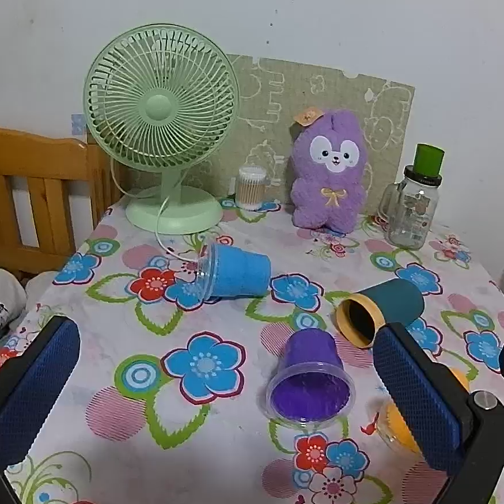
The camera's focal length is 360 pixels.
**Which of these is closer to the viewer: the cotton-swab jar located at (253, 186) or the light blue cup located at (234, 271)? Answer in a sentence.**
It's the light blue cup.

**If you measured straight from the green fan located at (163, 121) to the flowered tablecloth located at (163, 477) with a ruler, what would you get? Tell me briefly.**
Roughly 0.409 m in a straight line.

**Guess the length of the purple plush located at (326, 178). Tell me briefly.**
close to 0.223 m

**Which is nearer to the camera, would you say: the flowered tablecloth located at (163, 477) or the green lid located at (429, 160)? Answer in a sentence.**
The flowered tablecloth is nearer.

